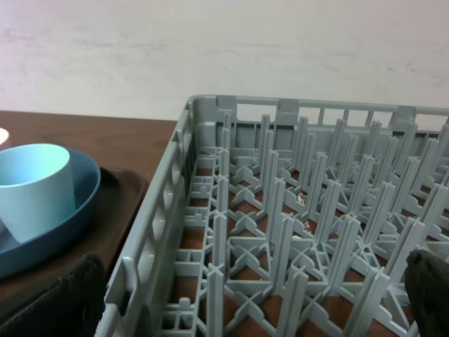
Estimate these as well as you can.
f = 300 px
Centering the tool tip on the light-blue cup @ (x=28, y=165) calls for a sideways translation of 22.8 centimeters left.
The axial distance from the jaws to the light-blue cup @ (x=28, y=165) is 20.8 centimeters.
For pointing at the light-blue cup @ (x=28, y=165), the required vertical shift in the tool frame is down.
